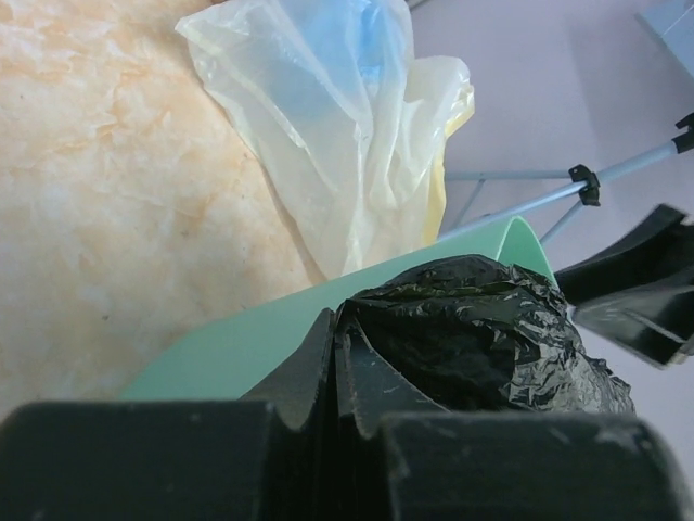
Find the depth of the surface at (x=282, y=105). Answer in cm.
46.0 cm.
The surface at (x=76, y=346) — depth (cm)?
29.5 cm.
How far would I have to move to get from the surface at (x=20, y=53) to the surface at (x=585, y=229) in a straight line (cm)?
80.1 cm.
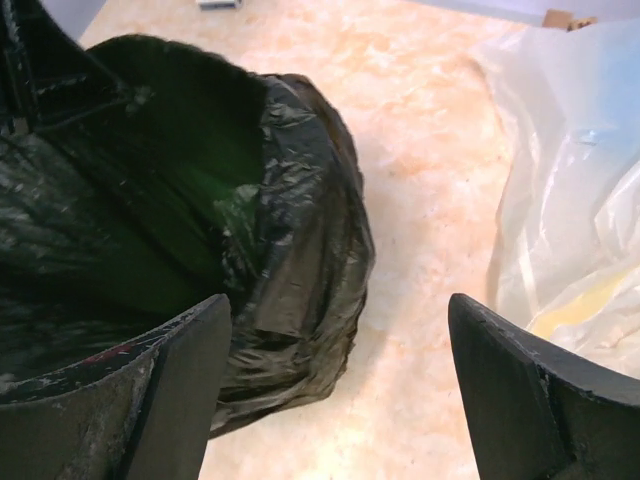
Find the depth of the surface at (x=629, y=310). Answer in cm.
38.8 cm.
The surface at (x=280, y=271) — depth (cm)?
20.8 cm.
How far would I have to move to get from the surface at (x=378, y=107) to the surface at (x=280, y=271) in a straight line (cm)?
39.6 cm.
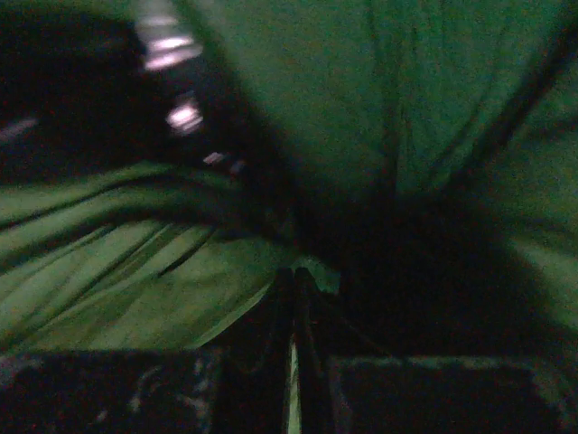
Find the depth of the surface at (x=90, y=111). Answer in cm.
14.5 cm.
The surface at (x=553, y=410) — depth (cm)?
2.9 cm.
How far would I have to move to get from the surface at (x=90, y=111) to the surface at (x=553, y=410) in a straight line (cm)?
15.8 cm.
